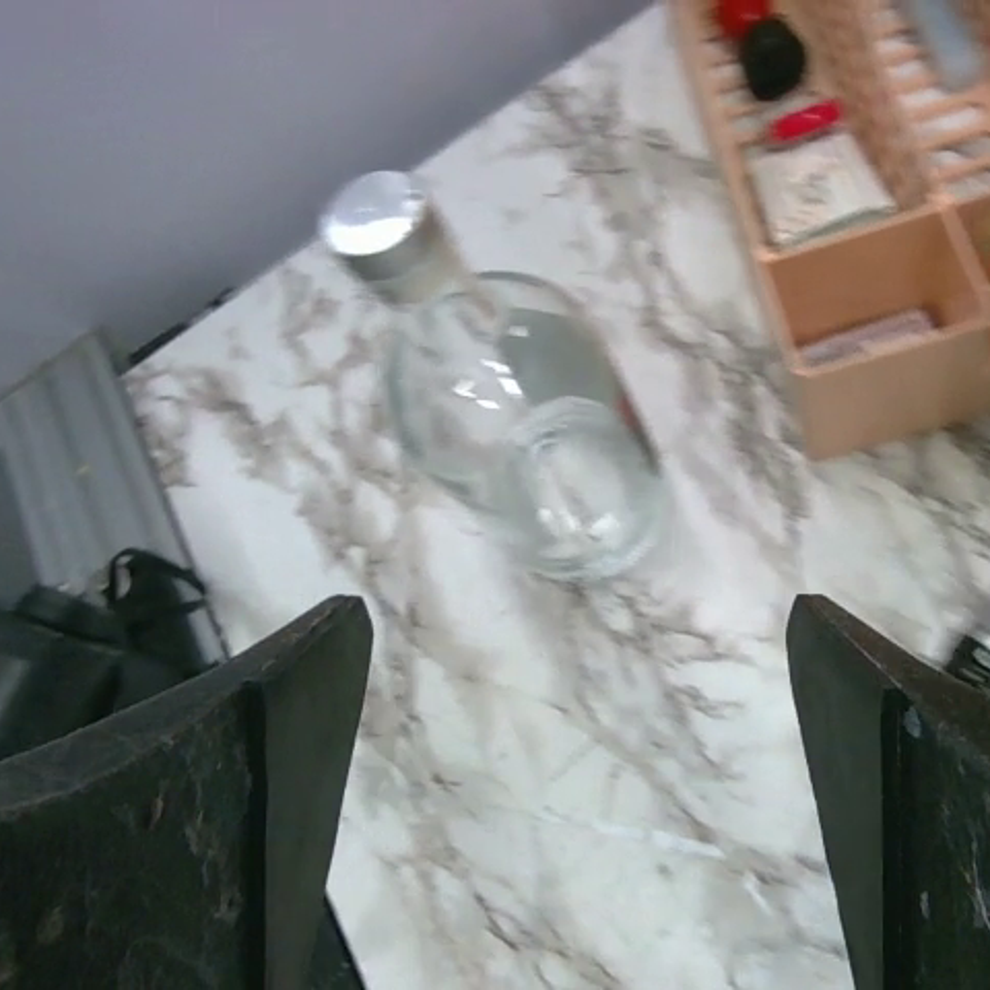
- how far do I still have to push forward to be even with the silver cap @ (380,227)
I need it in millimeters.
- The silver cap @ (380,227): 150 mm.
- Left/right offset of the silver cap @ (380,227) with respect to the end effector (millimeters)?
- 63 mm left to line up with the silver cap @ (380,227).
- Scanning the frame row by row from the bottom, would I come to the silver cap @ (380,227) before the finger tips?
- No.
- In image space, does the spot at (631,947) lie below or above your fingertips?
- In the image, the spot at (631,947) is below the fingertips.
